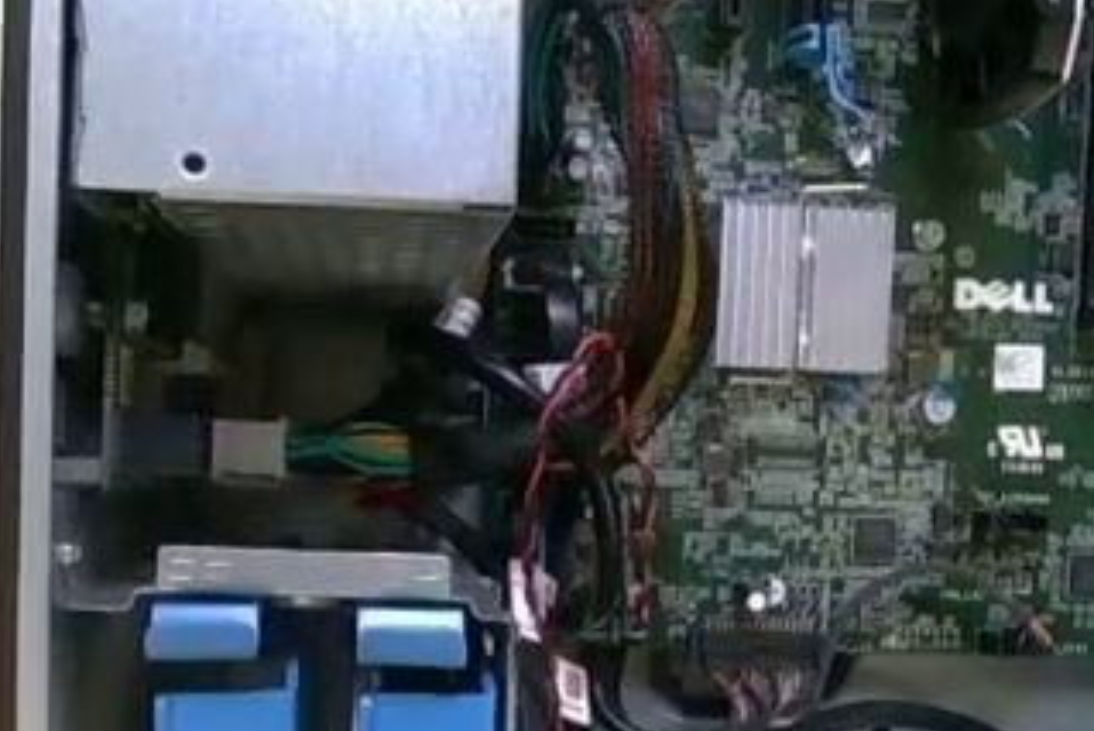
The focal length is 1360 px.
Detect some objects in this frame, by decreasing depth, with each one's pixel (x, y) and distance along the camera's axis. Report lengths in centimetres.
black cable: [855, 609], 34.6 cm
colorful wire bundle: [378, 451], 28.0 cm

